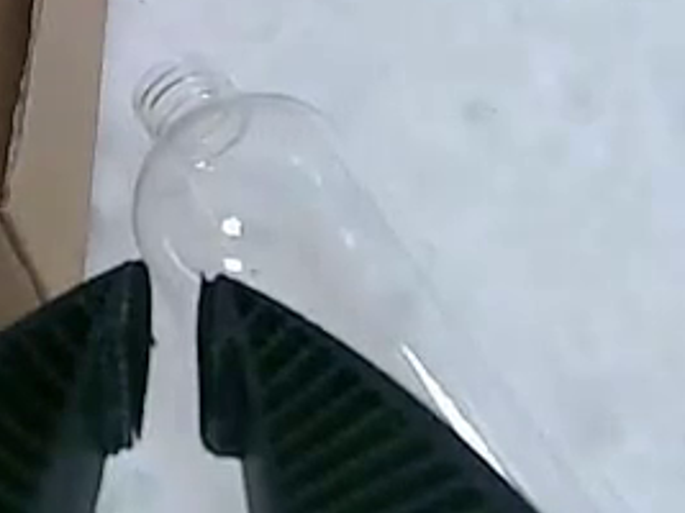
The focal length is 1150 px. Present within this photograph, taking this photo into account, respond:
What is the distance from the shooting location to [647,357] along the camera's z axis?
0.718 feet

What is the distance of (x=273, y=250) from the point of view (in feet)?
0.736

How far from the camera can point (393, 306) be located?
222 millimetres

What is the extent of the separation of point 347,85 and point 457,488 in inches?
6.14

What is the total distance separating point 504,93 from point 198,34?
0.226 ft

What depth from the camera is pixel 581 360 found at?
0.717ft

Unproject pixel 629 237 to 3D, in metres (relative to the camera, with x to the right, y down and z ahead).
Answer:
(0.055, -0.004, 0.231)

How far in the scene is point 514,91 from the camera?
24.7 cm

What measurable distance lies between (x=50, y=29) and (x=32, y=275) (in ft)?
0.150

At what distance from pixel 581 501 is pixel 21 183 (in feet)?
0.354

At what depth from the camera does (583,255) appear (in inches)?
9.01

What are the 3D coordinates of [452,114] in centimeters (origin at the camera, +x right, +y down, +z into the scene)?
(2.3, -3.0, 24.5)

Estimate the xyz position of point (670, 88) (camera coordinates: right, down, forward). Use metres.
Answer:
(0.068, -0.035, 0.247)

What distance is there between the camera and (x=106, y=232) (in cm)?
22.1

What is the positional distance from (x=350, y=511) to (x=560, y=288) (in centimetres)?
13.3

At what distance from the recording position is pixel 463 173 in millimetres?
238

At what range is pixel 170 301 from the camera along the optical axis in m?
0.213
